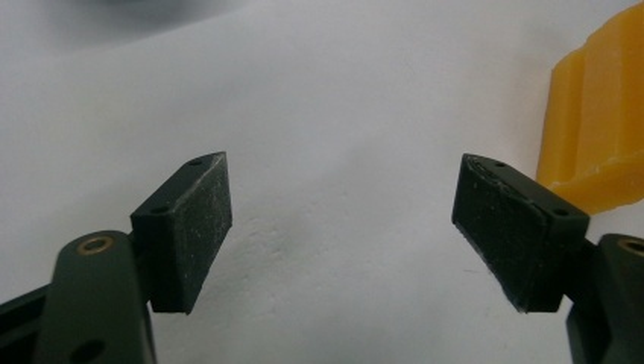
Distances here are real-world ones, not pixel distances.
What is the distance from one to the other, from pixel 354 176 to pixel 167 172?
86 millimetres

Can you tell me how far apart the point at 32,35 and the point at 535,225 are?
0.227 metres

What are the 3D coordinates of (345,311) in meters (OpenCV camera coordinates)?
(0.010, 0.053, 0.134)

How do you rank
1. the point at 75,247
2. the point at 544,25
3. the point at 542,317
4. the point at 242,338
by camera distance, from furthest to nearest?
the point at 544,25, the point at 542,317, the point at 242,338, the point at 75,247

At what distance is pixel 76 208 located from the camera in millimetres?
133

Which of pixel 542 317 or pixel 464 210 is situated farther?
pixel 542 317

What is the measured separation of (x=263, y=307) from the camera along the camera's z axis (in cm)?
12.9

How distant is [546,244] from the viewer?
71 millimetres

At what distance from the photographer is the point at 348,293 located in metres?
0.137

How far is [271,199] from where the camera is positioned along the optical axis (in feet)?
0.487

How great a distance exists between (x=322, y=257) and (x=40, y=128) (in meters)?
0.137

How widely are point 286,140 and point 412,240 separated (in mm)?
77

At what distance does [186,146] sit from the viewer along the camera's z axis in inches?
5.99

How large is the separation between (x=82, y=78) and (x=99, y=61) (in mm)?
12

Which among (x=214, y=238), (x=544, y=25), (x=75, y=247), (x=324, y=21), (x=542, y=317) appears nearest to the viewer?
(x=75, y=247)

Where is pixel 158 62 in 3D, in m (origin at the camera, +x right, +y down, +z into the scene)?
(-0.083, -0.061, 0.168)

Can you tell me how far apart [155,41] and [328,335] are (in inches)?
6.65

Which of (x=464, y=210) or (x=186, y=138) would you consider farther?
(x=186, y=138)

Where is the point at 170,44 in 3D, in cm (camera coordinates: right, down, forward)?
(-8.0, -7.3, 17.4)

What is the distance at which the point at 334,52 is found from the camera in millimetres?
192

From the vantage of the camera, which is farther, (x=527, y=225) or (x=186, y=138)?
(x=186, y=138)

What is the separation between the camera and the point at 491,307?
0.477 feet

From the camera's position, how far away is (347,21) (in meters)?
0.204
